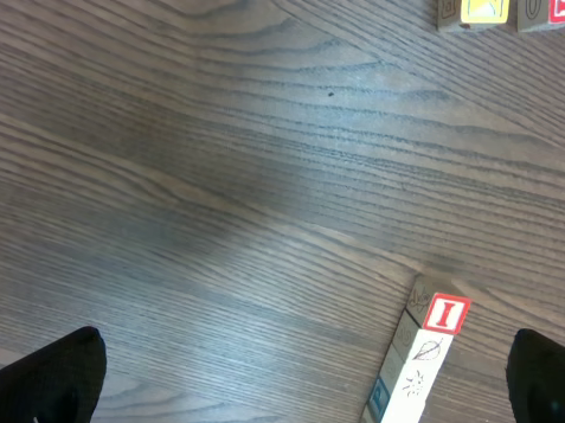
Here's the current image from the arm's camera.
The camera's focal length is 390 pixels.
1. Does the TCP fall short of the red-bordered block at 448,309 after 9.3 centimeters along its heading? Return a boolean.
True
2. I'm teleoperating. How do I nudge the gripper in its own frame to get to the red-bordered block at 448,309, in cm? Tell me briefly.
It's 10.6 centimeters right, 11.1 centimeters down and 14.7 centimeters forward.
